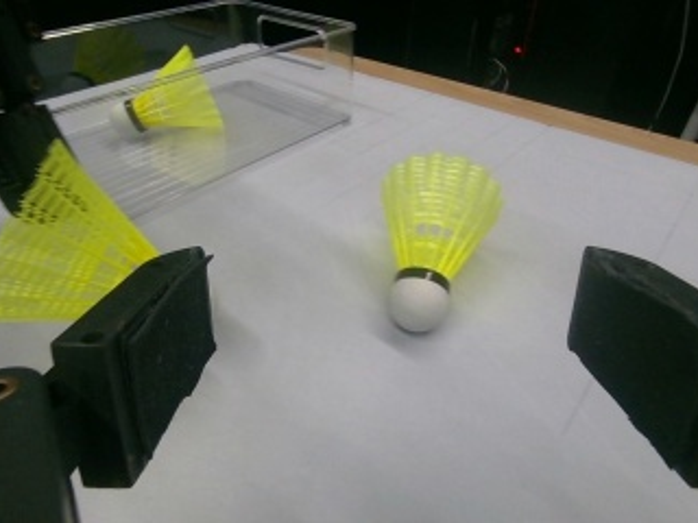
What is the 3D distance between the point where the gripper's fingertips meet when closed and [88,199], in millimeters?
105

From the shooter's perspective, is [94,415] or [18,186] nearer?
[94,415]

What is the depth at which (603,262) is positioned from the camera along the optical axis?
9.0 centimetres

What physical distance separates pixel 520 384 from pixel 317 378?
8.6 centimetres

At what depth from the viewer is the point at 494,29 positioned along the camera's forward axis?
5.632ft

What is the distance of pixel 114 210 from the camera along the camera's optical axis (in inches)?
6.33

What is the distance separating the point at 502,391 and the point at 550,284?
0.260ft

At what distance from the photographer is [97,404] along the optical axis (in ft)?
0.206

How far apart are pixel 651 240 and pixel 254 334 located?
0.235 meters

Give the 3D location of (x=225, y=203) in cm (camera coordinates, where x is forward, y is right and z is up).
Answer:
(30.4, -7.9, 3.7)

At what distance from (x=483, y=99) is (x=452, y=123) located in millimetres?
111

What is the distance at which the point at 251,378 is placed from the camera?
7.88 inches

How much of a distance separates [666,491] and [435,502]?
3.23 inches

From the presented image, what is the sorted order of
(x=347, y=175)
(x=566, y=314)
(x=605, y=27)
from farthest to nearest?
(x=605, y=27)
(x=347, y=175)
(x=566, y=314)

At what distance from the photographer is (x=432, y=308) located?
0.208 meters

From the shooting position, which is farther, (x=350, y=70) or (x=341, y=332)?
(x=350, y=70)

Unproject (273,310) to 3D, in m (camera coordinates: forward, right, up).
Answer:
(0.231, -0.036, -0.024)

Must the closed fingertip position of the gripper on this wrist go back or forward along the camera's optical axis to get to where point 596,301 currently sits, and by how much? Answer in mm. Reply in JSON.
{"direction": "back", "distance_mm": 22}

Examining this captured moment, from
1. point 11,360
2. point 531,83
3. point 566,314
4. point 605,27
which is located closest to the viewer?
point 11,360

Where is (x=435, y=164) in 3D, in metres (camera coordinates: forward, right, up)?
(0.227, 0.041, 0.046)

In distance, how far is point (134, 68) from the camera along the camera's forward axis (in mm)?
383

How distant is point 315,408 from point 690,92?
5.153ft

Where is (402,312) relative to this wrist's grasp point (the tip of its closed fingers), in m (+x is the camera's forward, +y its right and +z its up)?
(0.099, 0.014, -0.016)

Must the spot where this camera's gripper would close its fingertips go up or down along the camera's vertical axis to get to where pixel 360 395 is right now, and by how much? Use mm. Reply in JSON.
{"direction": "down", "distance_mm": 48}

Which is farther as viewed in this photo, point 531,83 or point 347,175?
point 531,83

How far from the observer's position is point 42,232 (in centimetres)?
14.0

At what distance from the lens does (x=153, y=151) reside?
0.923 feet
